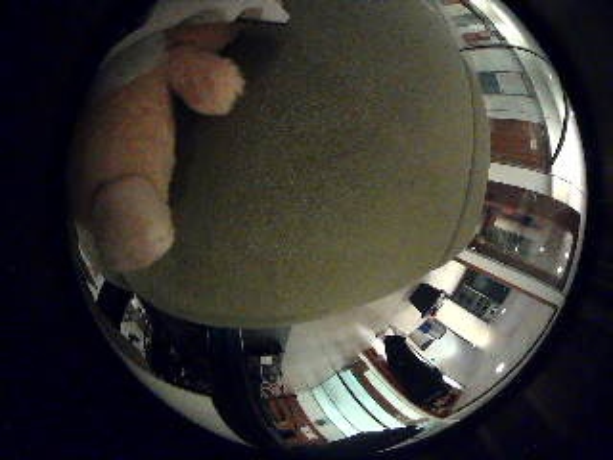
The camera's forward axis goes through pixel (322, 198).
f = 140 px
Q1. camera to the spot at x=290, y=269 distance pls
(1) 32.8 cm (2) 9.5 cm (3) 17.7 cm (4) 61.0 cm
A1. (2) 9.5 cm

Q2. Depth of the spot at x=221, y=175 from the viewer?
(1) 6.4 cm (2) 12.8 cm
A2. (1) 6.4 cm

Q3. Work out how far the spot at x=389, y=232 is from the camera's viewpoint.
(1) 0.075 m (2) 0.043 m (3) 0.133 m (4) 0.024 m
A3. (3) 0.133 m

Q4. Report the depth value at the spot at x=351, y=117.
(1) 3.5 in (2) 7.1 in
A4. (1) 3.5 in

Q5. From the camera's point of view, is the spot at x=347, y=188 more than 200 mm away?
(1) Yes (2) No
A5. (2) No

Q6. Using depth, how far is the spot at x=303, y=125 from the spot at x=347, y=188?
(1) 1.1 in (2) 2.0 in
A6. (2) 2.0 in

